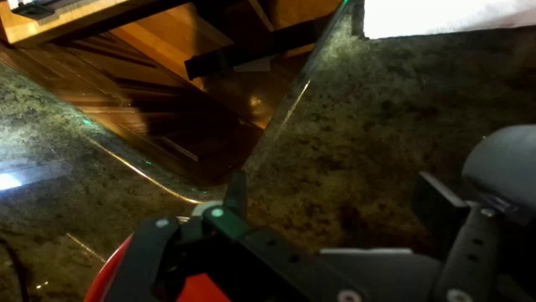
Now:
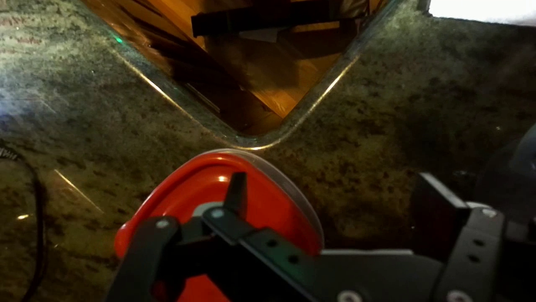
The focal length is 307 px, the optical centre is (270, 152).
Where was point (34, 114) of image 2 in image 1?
[8, 198]
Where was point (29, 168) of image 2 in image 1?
[9, 251]
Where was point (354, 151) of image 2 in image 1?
[317, 191]
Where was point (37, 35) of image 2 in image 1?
[0, 123]
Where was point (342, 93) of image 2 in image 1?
[293, 132]
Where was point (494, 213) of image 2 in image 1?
on the gripper
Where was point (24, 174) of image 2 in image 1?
[7, 257]
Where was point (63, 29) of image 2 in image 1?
[21, 114]
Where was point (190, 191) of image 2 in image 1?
hidden
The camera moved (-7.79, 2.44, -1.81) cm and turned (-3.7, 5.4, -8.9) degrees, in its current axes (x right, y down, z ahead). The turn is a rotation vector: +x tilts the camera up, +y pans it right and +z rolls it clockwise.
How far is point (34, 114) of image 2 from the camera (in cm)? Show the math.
Same point in image 1: (8, 198)
Lens distortion: small
With the camera's turn undone = (8, 198) rotated by (3.7, -5.4, 8.9) degrees = (-48, 134)
Disparity in x = -48 - 34 = -82 px
Pixels from centre = -48 - 270 = -318 px
Depth = (focal length * move right - pixels from centre * move ahead) / disparity = (307 * (-7.79) - (-318) * (-1.81)) / (-82) = (-2391.53 - 575.58) / (-82) = -2967.11 / (-82) = 36.2 cm
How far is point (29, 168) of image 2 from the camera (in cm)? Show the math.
Same point in image 1: (9, 251)
Lens distortion: small
With the camera's turn undone = (9, 251) rotated by (3.7, -5.4, 8.9) degrees = (-53, 191)
Disparity in x = -53 - 29 = -82 px
Pixels from centre = -53 - 270 = -323 px
Depth = (focal length * move right - pixels from centre * move ahead) / disparity = (307 * (-7.79) - (-323) * (-1.81)) / (-82) = (-2391.53 - 584.63) / (-82) = -2976.16 / (-82) = 36.3 cm
